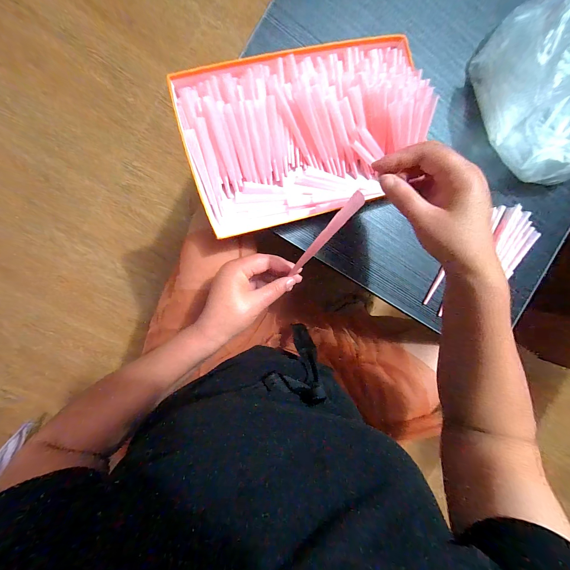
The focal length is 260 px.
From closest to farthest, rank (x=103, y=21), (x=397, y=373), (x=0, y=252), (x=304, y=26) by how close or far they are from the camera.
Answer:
(x=304, y=26)
(x=397, y=373)
(x=103, y=21)
(x=0, y=252)

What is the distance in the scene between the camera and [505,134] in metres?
0.362

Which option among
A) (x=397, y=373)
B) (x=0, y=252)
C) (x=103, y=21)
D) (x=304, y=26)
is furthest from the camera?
(x=0, y=252)

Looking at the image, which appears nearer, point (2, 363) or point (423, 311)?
point (423, 311)

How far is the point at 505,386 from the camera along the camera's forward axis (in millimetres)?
254

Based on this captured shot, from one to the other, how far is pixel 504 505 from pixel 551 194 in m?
0.487

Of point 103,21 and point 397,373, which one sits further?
point 103,21

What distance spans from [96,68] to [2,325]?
886 millimetres

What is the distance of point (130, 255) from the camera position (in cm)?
83.4

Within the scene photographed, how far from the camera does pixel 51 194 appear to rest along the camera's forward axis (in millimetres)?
811

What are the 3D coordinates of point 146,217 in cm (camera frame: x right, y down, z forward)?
(-44.7, -21.9, 82.6)

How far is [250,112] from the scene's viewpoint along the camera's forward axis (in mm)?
297

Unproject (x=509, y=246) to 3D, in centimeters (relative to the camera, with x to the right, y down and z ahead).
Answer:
(37.4, -6.3, 42.5)

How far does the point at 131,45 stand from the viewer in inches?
30.98

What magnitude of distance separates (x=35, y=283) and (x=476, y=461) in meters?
1.201

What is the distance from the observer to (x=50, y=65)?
757 mm

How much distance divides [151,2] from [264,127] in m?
0.882

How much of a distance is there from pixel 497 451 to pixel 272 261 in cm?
30.6

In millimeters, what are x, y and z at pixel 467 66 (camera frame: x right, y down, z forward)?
(274, -328, 384)

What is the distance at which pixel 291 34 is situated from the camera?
0.341 metres

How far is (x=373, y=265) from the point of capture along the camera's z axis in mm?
397

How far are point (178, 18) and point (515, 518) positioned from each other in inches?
49.96
